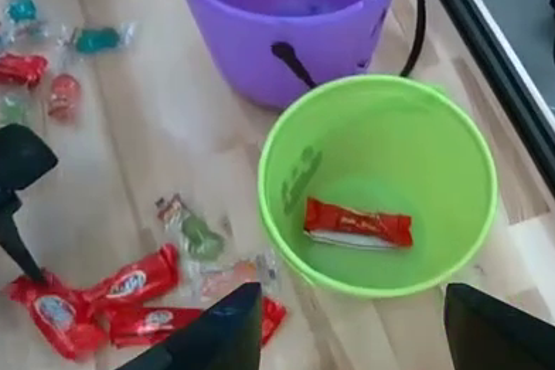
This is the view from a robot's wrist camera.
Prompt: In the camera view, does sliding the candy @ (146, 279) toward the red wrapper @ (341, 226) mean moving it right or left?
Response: Right.

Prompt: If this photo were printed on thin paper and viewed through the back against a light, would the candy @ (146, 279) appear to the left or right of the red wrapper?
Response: Right.

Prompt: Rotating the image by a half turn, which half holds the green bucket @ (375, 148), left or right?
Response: Left.

